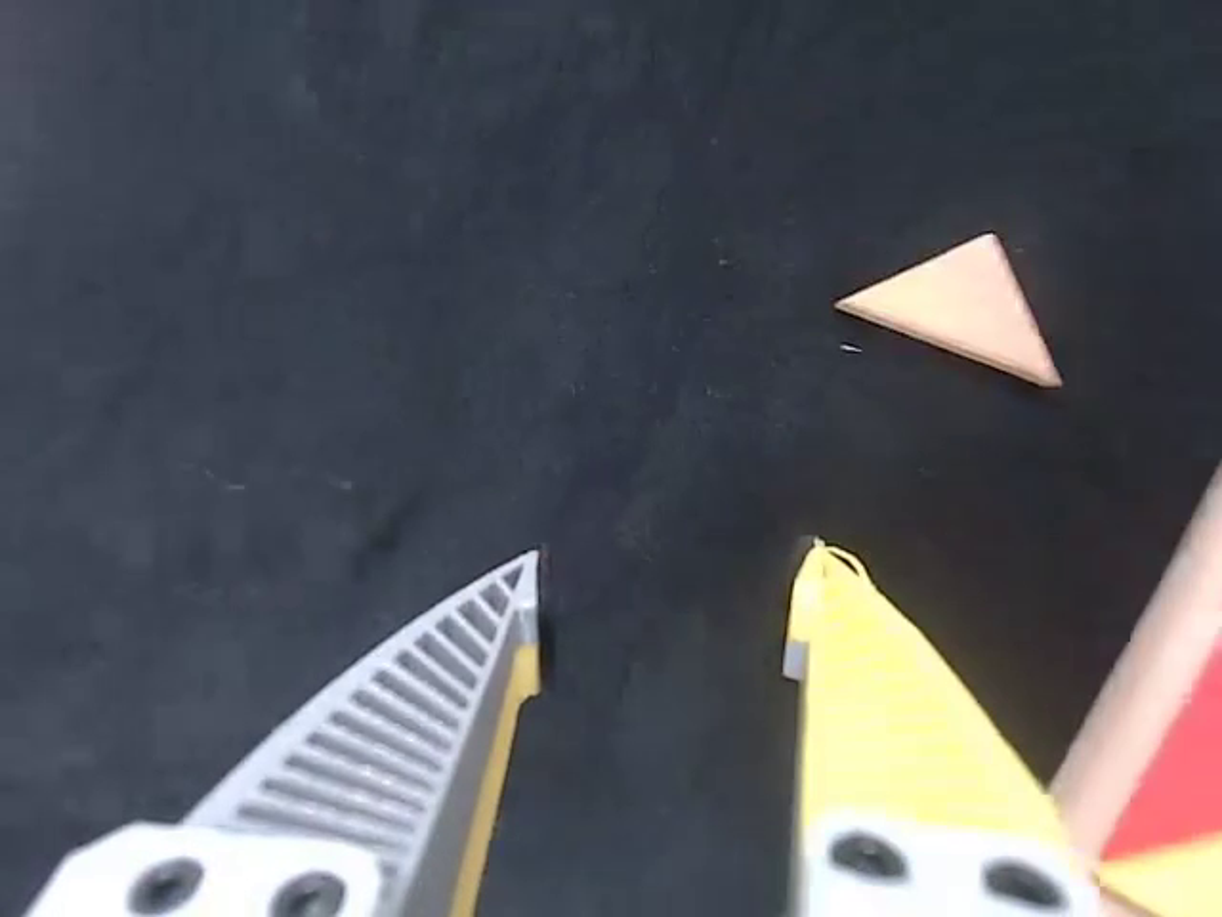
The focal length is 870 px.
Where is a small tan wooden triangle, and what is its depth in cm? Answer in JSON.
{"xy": [955, 306], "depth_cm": 17.6}
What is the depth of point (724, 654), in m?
0.18
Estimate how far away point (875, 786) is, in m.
0.08
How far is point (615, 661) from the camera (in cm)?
18.4
